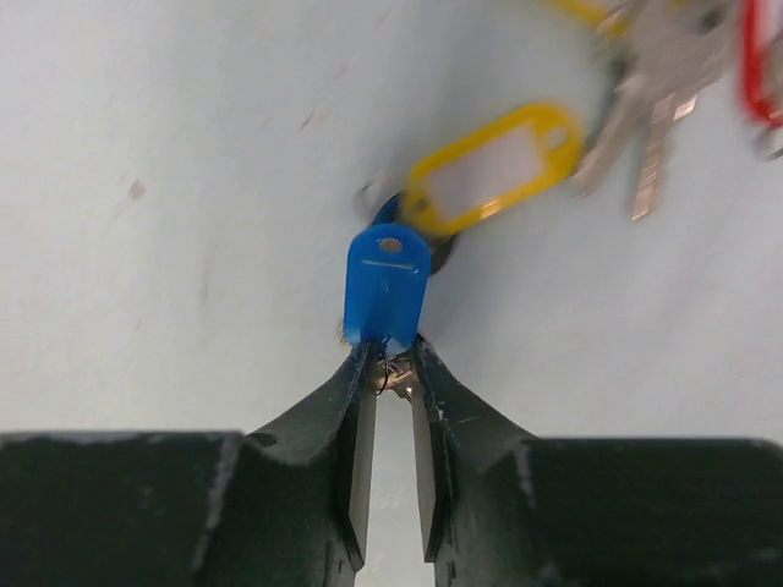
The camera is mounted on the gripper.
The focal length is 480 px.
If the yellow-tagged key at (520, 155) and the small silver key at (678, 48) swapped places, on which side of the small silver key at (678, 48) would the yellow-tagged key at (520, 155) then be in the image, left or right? right
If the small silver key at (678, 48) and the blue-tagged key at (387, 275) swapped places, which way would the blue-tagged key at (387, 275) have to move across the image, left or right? right
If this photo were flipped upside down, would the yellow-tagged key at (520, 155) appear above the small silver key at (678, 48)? yes
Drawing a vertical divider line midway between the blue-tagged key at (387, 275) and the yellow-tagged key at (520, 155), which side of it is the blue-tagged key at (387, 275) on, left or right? left
